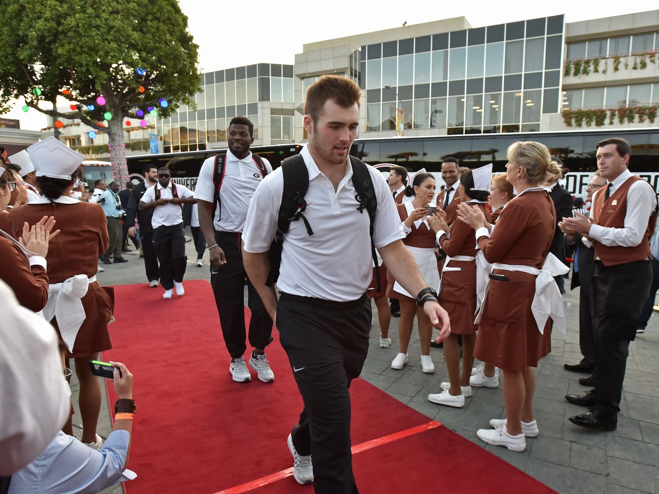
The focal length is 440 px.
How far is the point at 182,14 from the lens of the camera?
76.5 feet

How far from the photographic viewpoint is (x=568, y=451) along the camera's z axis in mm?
3101

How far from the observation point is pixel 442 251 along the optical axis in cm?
489

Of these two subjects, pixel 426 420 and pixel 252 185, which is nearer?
pixel 426 420

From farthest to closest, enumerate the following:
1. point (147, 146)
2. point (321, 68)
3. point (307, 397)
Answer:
point (147, 146) → point (321, 68) → point (307, 397)

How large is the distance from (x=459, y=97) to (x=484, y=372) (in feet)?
95.1

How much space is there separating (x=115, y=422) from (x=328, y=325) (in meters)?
1.02

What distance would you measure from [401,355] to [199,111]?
4457 cm

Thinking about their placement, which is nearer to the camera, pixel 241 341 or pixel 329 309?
pixel 329 309

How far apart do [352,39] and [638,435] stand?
40.2m

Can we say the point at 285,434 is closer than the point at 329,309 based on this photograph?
No

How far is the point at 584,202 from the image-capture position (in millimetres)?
7532

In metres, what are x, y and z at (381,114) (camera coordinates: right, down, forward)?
(3.83, -9.70, 32.52)

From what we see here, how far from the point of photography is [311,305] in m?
2.25

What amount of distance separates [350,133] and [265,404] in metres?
2.54

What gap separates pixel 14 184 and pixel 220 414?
88.7 inches

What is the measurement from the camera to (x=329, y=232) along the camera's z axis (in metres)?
2.27

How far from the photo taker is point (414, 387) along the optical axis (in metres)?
4.15

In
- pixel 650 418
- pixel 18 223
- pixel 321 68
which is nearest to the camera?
pixel 18 223

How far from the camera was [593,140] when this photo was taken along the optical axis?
44.7ft

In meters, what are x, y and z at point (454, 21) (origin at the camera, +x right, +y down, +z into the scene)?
(9.55, -17.26, 33.86)

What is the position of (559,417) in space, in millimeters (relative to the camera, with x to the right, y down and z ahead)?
(1873, 1387, 3584)

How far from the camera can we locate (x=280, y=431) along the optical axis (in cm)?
339
